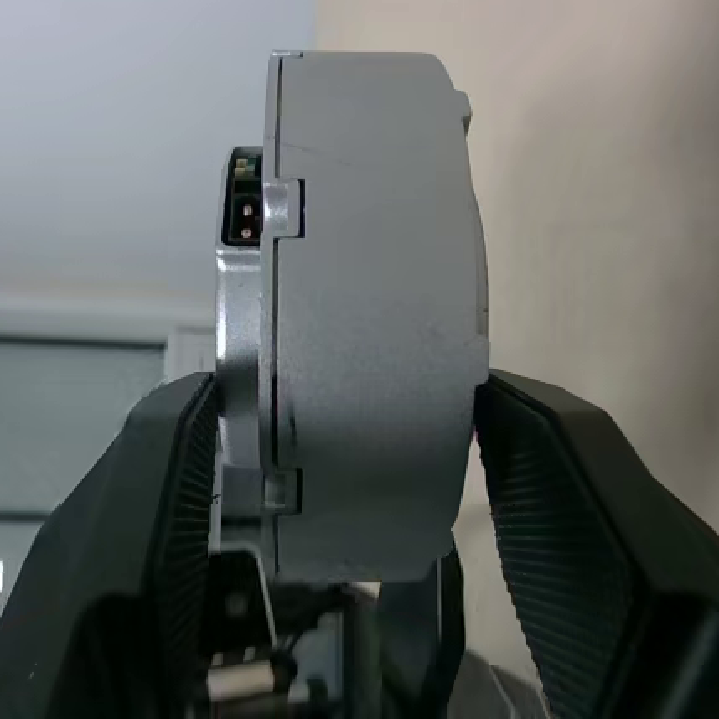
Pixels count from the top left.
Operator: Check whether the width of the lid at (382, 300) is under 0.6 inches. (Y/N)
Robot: N
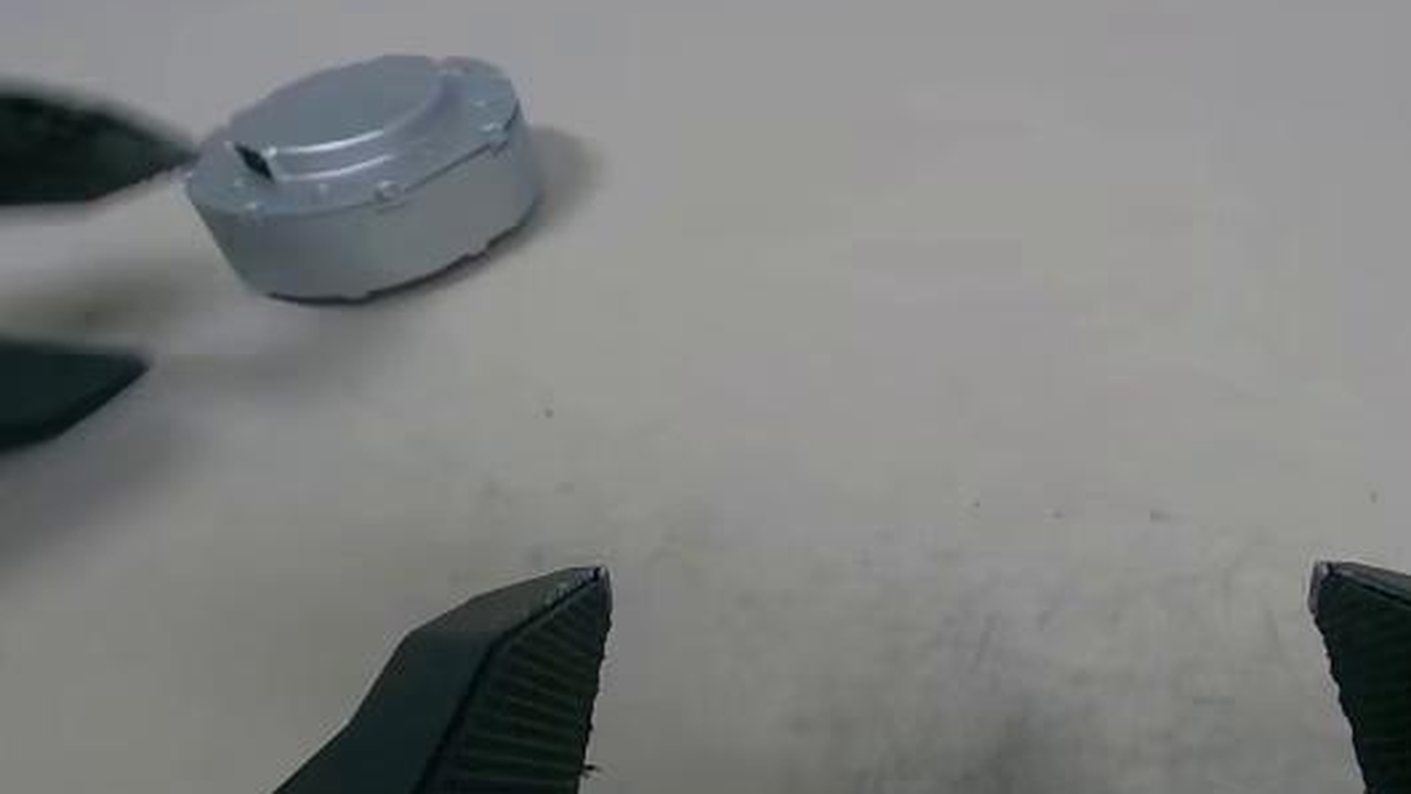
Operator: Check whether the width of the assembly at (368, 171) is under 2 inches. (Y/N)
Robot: N
